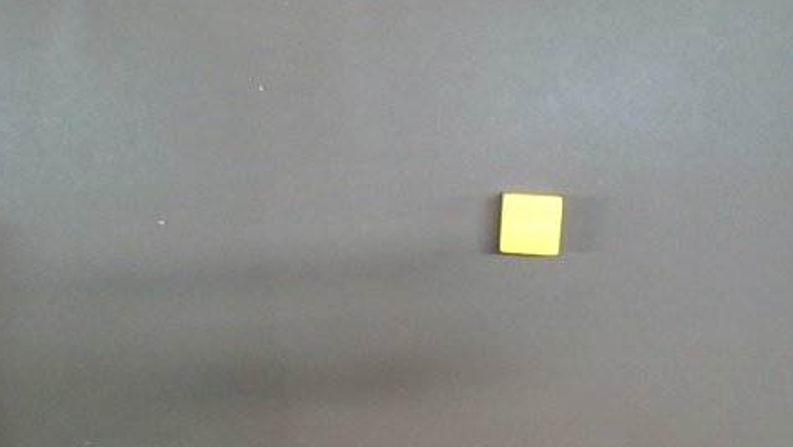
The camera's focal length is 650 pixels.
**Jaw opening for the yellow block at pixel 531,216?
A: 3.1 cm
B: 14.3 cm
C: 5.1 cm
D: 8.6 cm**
C: 5.1 cm

